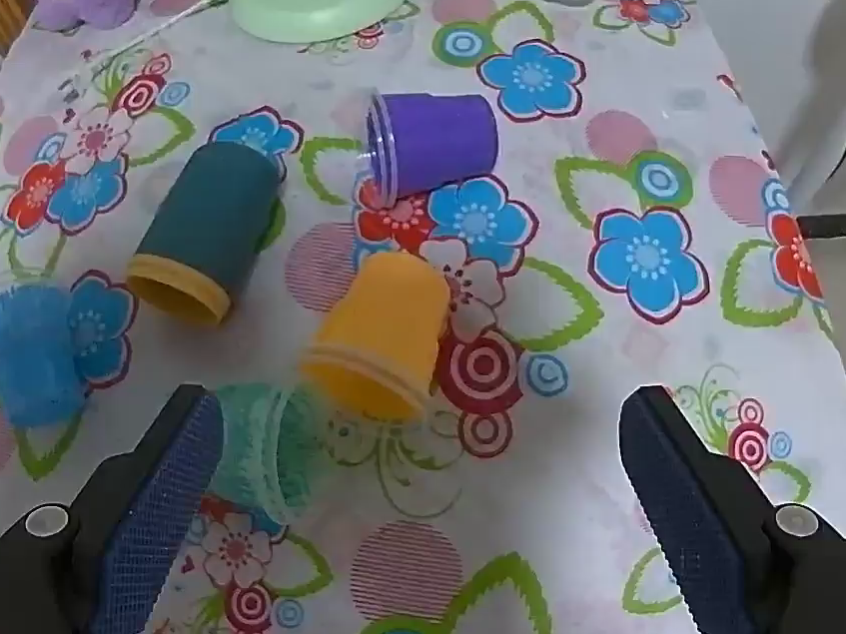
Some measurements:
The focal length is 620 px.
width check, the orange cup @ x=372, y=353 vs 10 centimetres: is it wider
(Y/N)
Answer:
N
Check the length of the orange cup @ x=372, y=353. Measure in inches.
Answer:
3.6 inches
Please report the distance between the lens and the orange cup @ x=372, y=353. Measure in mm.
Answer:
283 millimetres
